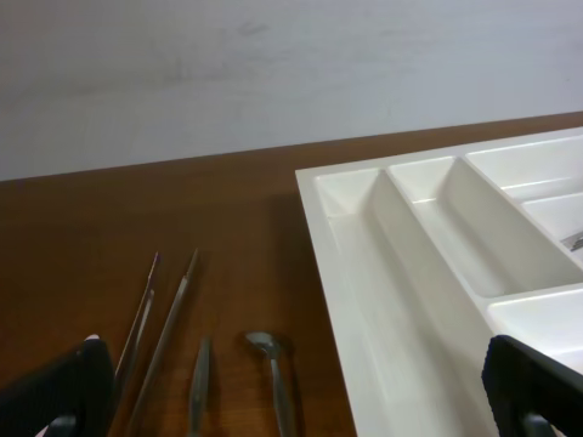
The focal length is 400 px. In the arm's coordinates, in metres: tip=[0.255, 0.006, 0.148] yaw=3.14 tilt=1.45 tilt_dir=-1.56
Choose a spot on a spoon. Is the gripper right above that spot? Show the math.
Spoon: pixel (266, 344)
Spot straight below the gripper: below the picture
Gap right in the picture: about -0.041 m
Gap up in the picture: about 0.136 m
Picture right, in the arm's axes = (cos(yaw), sin(yaw)) = (cos(3.14), sin(3.14)) = (-1.000, 0.002)
Picture up, in the arm's axes = (-sin(yaw), cos(yaw)) = (-0.002, -1.000)
Move = gap right * picture right + gap up * picture up = -0.041 * (-1.000, 0.002) + 0.136 * (-0.002, -1.000) = (0.041, -0.136) m
New position = tip + move = (0.255, 0.006) + (0.041, -0.136) = (0.296, -0.130) m
Distance to move = sqrt(0.041^2 + (-0.136)^2) = 0.142 m
Lined up (within 0.02 m)? 0.142 >= 0.02, so no
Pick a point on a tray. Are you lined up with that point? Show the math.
Tray: pixel (498, 268)
Spot straight below the gripper: below the picture
Gap right in the picture: about 0.157 m
Gap up in the picture: about 0.201 m
Picture right, in the arm's axes = (cos(yaw), sin(yaw)) = (cos(3.14), sin(3.14)) = (-1.000, 0.002)
Picture up, in the arm's axes = (-sin(yaw), cos(yaw)) = (-0.002, -1.000)
Move = gap right * picture right + gap up * picture up = 0.157 * (-1.000, 0.002) + 0.201 * (-0.002, -1.000) = (-0.157, -0.201) m
New position = tip + move = (0.255, 0.006) + (-0.157, -0.201) = (0.098, -0.195) m
Distance to move = sqrt((-0.157)^2 + (-0.201)^2) = 0.255 m
Lined up (within 0.02 m)? 0.255 >= 0.02, so no
